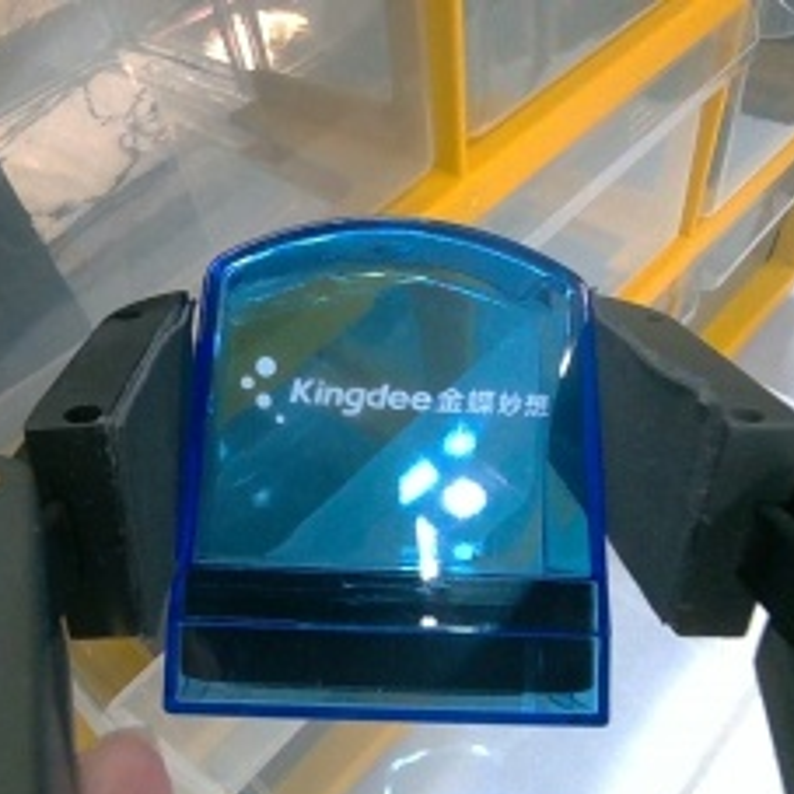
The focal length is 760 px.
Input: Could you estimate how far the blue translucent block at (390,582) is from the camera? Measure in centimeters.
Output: 9.4 centimeters or so.
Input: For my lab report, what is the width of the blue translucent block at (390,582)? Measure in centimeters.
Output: 5.3 centimeters, roughly.
